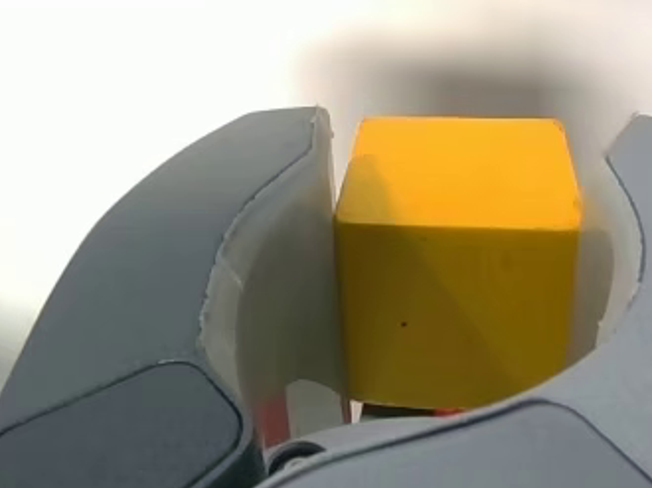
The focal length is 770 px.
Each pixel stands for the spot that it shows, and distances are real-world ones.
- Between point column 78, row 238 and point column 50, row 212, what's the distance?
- 13 mm
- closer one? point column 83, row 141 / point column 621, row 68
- Point column 621, row 68
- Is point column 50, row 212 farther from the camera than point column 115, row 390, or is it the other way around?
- Point column 50, row 212
